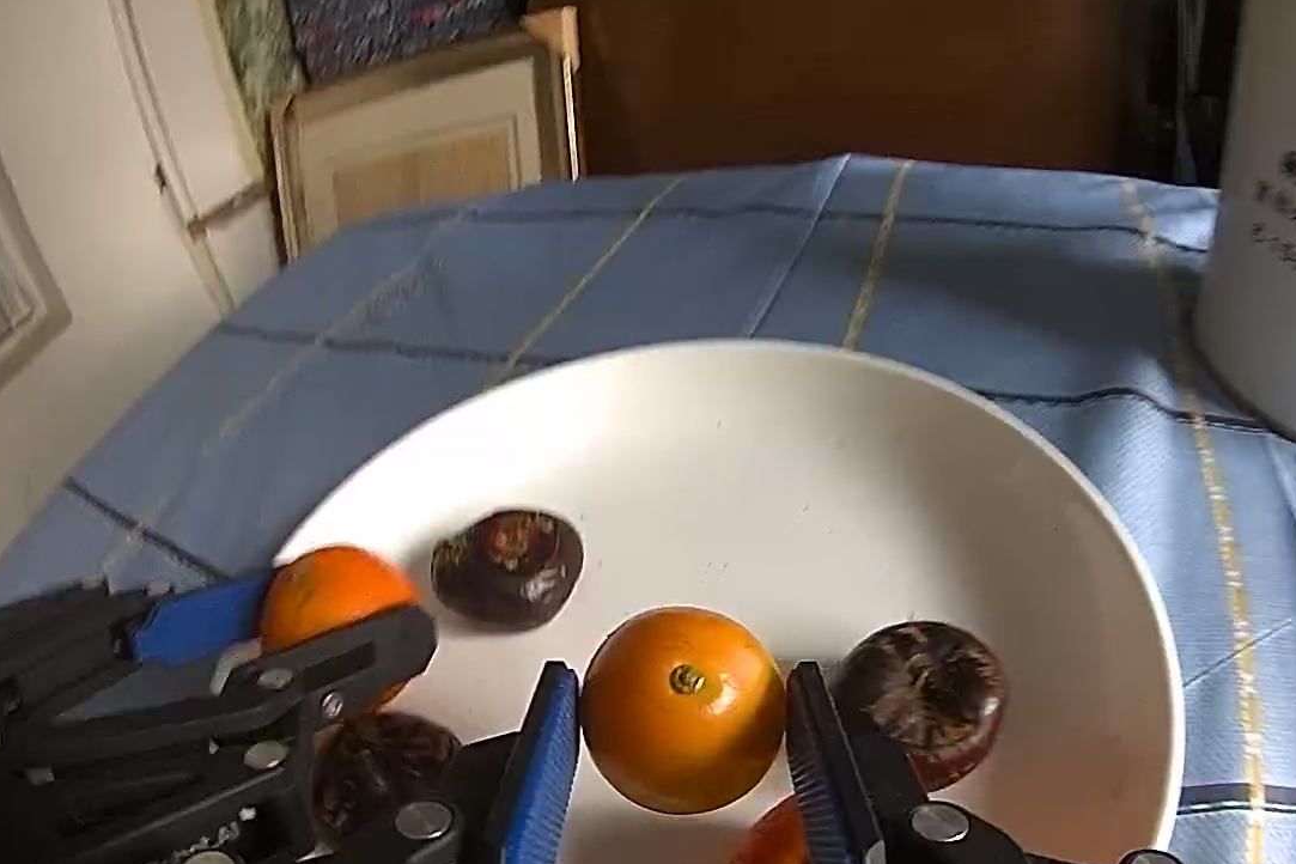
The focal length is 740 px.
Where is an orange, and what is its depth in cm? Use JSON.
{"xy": [681, 699], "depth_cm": 11.1}
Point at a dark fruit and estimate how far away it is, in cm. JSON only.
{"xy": [928, 683], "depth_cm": 15.7}
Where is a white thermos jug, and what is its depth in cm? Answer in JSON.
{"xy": [1293, 338], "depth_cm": 21.1}
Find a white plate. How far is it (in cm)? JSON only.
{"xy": [814, 494], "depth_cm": 23.7}
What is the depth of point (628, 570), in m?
0.229
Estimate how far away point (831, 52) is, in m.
0.872
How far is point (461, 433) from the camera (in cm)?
25.3
